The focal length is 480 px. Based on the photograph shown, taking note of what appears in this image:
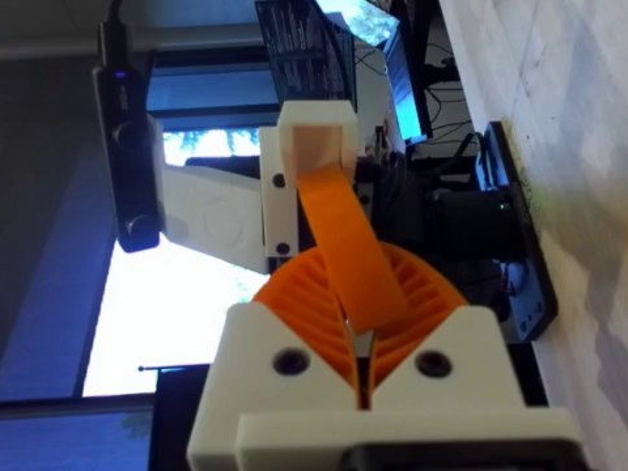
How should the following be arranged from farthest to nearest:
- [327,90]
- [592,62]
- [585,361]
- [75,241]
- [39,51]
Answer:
[39,51], [75,241], [327,90], [585,361], [592,62]

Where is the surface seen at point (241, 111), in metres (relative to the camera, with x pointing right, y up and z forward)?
(-0.476, 0.819, 3.191)

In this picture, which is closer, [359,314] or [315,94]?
[359,314]

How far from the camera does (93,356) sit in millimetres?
2593

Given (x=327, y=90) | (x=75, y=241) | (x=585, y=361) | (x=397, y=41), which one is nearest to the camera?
(x=585, y=361)

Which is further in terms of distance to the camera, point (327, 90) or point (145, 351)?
point (145, 351)

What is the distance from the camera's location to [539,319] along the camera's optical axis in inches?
14.24

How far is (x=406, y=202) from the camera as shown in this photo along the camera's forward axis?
1.242 ft

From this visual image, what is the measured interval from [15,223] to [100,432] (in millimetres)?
1344

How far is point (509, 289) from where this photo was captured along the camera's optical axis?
427 mm

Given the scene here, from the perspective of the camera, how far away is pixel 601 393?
0.950 ft

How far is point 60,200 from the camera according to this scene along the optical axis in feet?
9.703

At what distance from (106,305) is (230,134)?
4.237 ft

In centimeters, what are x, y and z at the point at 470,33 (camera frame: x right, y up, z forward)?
(17.9, 23.2, 53.2)

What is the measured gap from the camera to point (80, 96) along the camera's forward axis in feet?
10.746

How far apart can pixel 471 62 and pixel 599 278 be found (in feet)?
1.104

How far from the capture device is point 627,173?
0.248 meters

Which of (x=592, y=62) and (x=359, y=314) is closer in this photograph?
(x=359, y=314)

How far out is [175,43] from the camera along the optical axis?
3.141 meters

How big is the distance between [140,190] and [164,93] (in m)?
3.214

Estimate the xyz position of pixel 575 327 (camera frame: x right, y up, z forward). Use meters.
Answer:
(0.182, -0.064, 0.322)

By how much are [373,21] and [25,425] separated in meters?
2.489

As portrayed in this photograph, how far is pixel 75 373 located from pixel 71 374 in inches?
0.75
